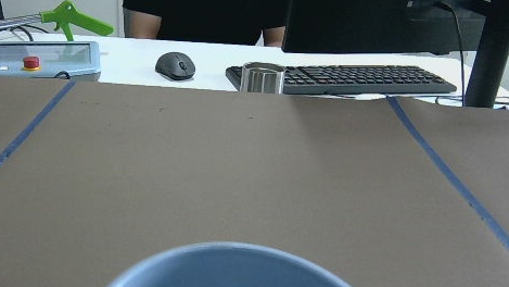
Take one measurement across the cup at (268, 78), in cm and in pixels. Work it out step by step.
Actual size ≈ 5.4 cm
Edge pixels: (242, 75), (283, 80)
Size in the image = √((283 - 242)² + (80 - 75)²) = 41 px
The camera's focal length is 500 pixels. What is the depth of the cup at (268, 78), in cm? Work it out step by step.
Depth = focal length · actual size / size in the image = 500 · 5.4 / 41 = 65.9 cm
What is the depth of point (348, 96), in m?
0.96
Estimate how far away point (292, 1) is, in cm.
66.0
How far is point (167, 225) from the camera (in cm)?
35.7
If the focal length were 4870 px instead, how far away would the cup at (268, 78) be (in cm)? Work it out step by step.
Depth = focal length · actual size / size in the image = 4870 · 5.4 / 41 = 641.4 cm
